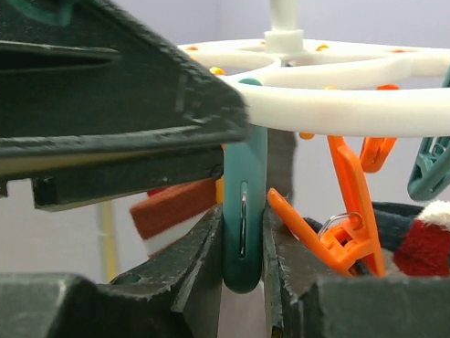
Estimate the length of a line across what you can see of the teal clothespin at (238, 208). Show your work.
Actual span ≈ 1.4 cm
Endpoints: (223, 208), (264, 209)
Span in the image = √((264 - 223)² + (209 - 208)²) = 41 px
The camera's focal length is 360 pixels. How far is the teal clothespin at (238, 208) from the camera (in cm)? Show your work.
Distance from the camera = focal length · actual span / span in the image = 360 · 1.4 / 41 = 12.3 cm
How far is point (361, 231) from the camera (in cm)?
13.0
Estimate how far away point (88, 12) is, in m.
0.086
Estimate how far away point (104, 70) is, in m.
0.085
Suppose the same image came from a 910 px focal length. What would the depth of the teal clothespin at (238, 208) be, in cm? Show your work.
Distance from the camera = focal length · actual span / span in the image = 910 · 1.4 / 41 = 31.1 cm
